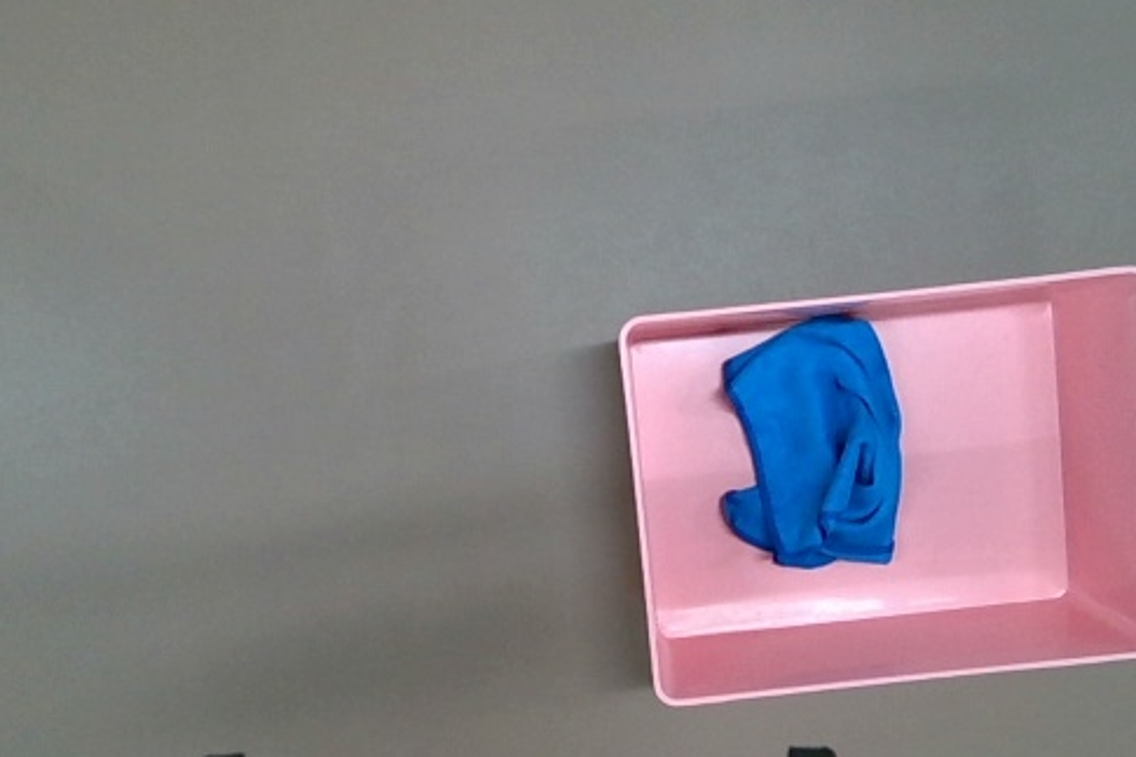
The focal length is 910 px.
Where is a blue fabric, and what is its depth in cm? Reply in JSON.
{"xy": [811, 392], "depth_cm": 61.4}
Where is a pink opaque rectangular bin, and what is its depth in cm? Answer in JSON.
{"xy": [1029, 563], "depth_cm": 65.3}
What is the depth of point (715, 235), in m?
0.634
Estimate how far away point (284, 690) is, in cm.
66.7
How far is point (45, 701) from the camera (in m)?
0.669
